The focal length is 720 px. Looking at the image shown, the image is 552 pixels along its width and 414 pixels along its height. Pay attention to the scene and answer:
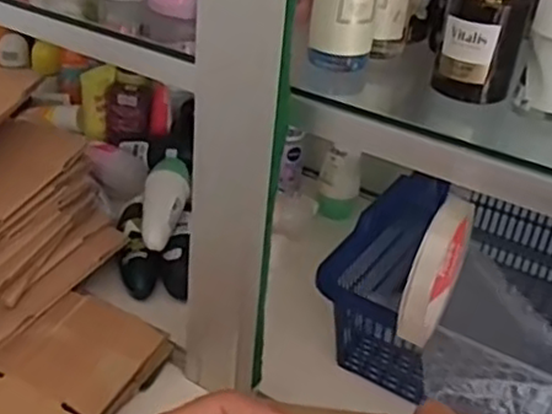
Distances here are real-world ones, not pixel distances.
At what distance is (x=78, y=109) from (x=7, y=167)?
19.6 cm

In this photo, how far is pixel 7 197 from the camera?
0.605 m

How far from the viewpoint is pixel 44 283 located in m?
0.576

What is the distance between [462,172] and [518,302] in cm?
15.7

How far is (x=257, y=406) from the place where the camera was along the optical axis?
43.0 centimetres

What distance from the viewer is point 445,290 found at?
1.539 ft

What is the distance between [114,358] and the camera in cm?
52.5

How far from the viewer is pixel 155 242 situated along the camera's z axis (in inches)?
25.33

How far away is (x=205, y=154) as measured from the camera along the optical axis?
1.561 feet

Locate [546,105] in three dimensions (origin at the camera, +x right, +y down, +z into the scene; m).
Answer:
(0.151, -0.059, 0.424)

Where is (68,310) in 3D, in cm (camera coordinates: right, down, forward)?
(-16.3, 8.0, 55.9)

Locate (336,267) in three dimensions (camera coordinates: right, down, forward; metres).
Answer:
(0.046, 0.047, 0.585)

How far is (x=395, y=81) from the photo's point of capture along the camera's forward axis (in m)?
0.512

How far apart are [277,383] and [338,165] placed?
25.8 cm

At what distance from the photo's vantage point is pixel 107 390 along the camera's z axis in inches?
19.95

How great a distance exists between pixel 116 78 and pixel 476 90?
460mm
